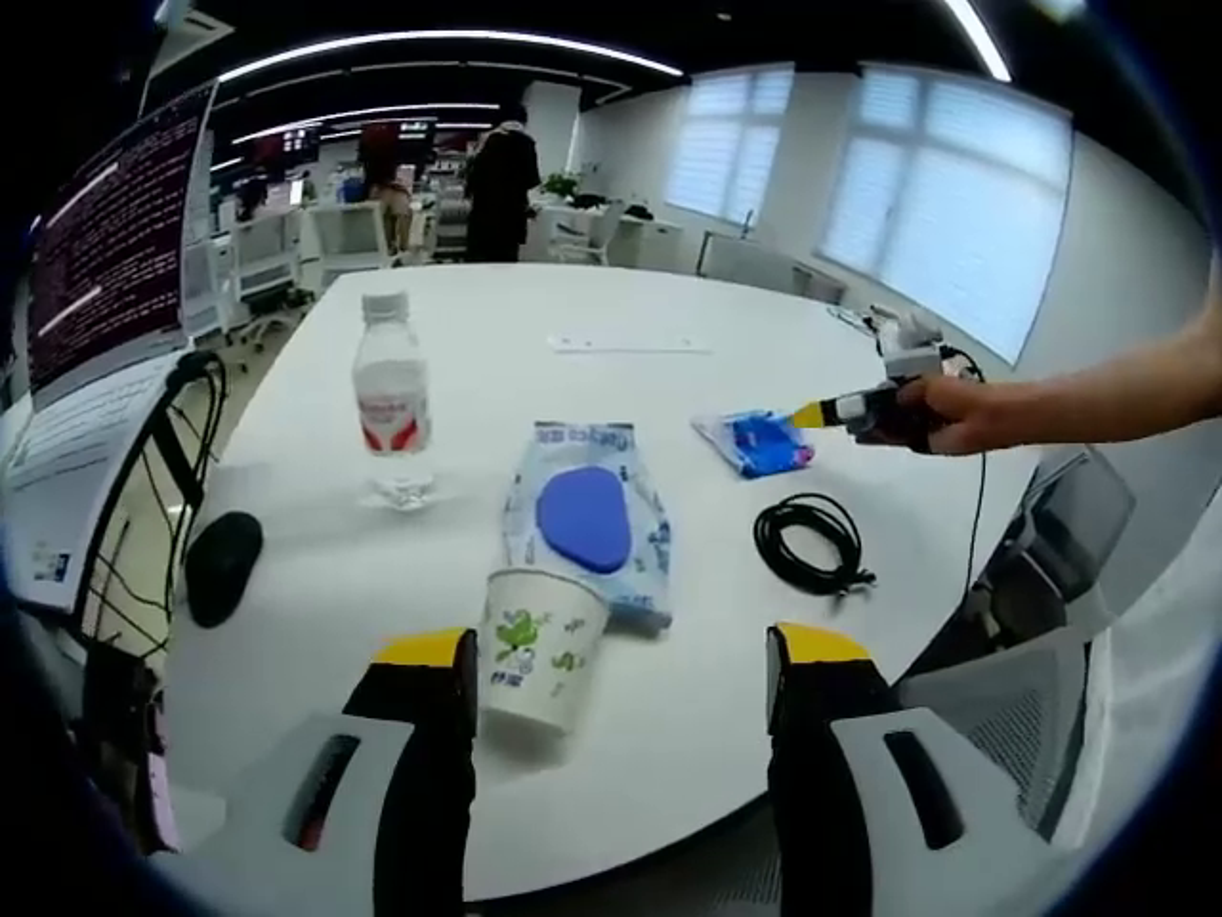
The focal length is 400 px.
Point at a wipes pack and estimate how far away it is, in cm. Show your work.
Location: (583, 526)
Opposite edges: (503, 526), (669, 526)
Apparent size = 669 - 503 = 166 px
Physical size: about 13.3 cm
Distance from the camera = focal length * physical size / apparent size = 400 * 13.3 / 166 = 32.0 cm
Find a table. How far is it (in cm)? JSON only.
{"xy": [631, 316], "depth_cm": 76.3}
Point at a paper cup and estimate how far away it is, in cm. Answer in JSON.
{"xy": [535, 650], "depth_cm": 17.6}
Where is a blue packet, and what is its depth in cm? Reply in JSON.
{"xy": [757, 444], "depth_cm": 43.5}
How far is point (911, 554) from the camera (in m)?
0.36
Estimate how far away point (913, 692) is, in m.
0.21
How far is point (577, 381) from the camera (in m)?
0.51
